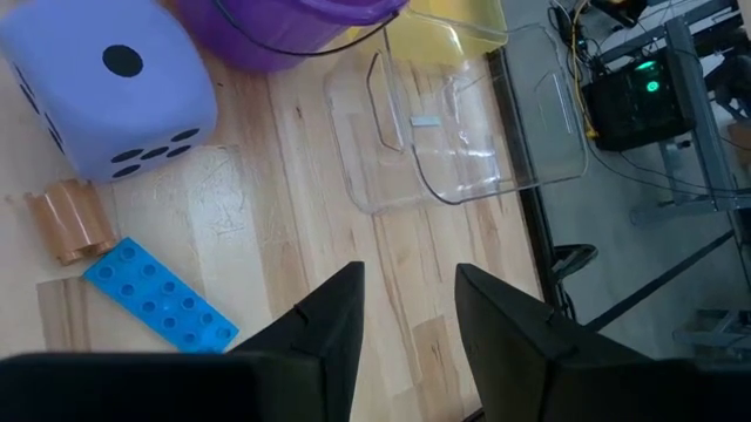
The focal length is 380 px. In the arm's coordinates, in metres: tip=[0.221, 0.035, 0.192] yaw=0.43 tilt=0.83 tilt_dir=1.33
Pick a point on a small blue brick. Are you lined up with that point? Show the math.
Small blue brick: pixel (159, 298)
Going straight down, the gripper lands at: (228, 297)
Error right in the picture ≈ -0.045 m
Error up in the picture ≈ -0.002 m
Picture right, in the arm's axes = (cos(yaw), sin(yaw)) = (cos(0.43), sin(0.43)) = (0.909, 0.417)
Picture up, in the arm's axes = (-sin(yaw), cos(yaw)) = (-0.417, 0.909)
Move = error right × picture right + error up × picture up = -0.045 × (0.909, 0.417) + (-0.002) × (-0.417, 0.909) = (-0.040, -0.021) m
Target = tip + move = (0.221, 0.035) + (-0.040, -0.021) = (0.181, 0.014) m
Distance to move = √((-0.040)² + (-0.021)²) = 0.045 m
Lined up (within 0.02 m)? 0.045 ≥ 0.02, so no
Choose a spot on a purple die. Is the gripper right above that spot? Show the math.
Purple die: pixel (107, 82)
Going straight down, the gripper lands at: (228, 297)
Error right in the picture ≈ -0.088 m
Error up in the picture ≈ 0.099 m
Picture right, in the arm's axes = (cos(yaw), sin(yaw)) = (cos(0.43), sin(0.43)) = (0.909, 0.417)
Picture up, in the arm's axes = (-sin(yaw), cos(yaw)) = (-0.417, 0.909)
Move = error right × picture right + error up × picture up = -0.088 × (0.909, 0.417) + 0.099 × (-0.417, 0.909) = (-0.121, 0.053) m
Target = tip + move = (0.221, 0.035) + (-0.121, 0.053) = (0.100, 0.088) m
Distance to move = √((-0.121)² + 0.053²) = 0.132 m
Lined up (within 0.02 m)? 0.132 ≥ 0.02, so no
